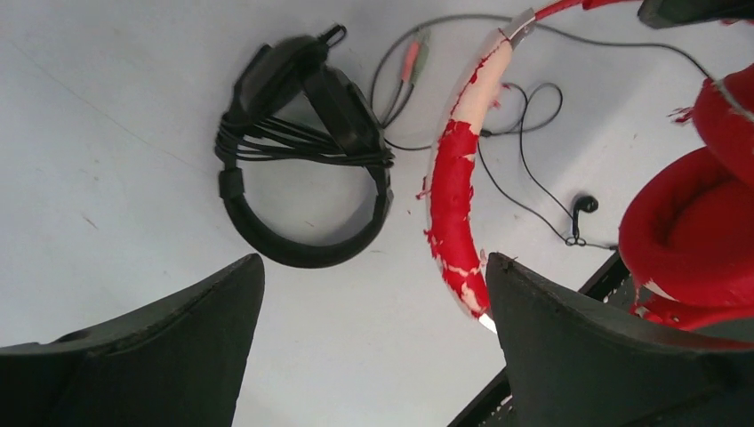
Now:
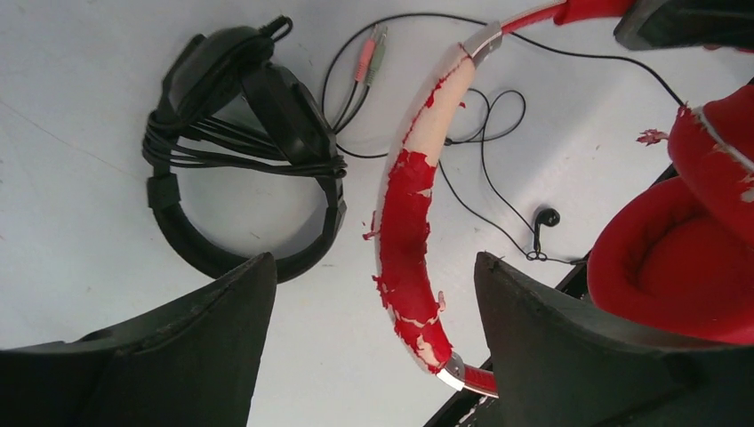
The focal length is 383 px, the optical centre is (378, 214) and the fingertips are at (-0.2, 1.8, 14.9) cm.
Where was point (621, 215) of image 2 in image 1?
[651, 184]
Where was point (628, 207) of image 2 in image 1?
[657, 177]
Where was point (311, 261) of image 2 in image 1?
[361, 245]
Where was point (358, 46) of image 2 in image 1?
[404, 49]
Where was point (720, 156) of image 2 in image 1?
[735, 117]
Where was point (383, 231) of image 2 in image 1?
[433, 189]
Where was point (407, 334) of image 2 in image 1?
[453, 281]
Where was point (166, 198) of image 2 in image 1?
[234, 189]
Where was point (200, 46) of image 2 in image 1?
[267, 54]
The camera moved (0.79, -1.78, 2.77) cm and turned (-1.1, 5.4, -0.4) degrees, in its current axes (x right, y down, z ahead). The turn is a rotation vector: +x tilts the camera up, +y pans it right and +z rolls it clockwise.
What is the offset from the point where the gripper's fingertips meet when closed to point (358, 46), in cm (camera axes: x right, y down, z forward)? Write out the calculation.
Same point in image 1: (404, 49)
Lens distortion: small
With the camera's turn undone = (404, 49) rotated by (1.1, -5.4, 0.4) degrees = (369, 41)
Disparity in x = 369 - 358 = 11 px
Pixels from centre = 369 - 378 = -9 px
Depth = (focal length · move right - pixels from centre · move ahead) / disparity = (383 · 0.79 - (-9) · 2.77) / 11 = (302.57 - (-24.93)) / 11 = 327.5 / 11 = 29.8 cm
Right of the camera = (x - centre x) · depth / focal length = (358 - 378) · 29.8 / 383 = -1.6 cm
Down from the camera = (y - centre y) · depth / focal length = (46 - 214) · 29.8 / 383 = -13.1 cm
From the fingertips = (right, down, depth) - fingertips = (-1.6, -13.1, 29.8) - (-0.2, 1.8, 14.9) = (-1.4, -14.9, 14.9) cm
Between the fingers? no
